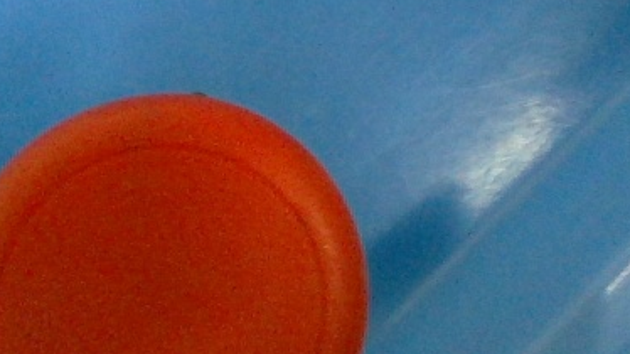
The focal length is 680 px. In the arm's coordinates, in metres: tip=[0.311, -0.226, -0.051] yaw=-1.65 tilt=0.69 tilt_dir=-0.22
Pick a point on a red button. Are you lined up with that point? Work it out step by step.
Red button: pixel (155, 285)
Spot straight below the gripper: (335, 240)
Error right in the picture ~ -0.026 m
Error up in the picture ~ 0.002 m
Picture right, in the arm's axes = (cos(yaw), sin(yaw)) = (cos(-1.65), sin(-1.65)) = (-0.079, -0.997)
Picture up, in the arm's axes = (-sin(yaw), cos(yaw)) = (0.997, -0.079)
Move = error right * picture right + error up * picture up = -0.026 * (-0.079, -0.997) + 0.002 * (0.997, -0.079) = (0.004, 0.026) m
Target = tip + move = (0.311, -0.226) + (0.004, 0.026) = (0.315, -0.200) m
Distance to move = sqrt(0.004**2 + 0.026**2) = 0.026 m
Lined up (within 0.02 m)? 0.026 >= 0.02, so no
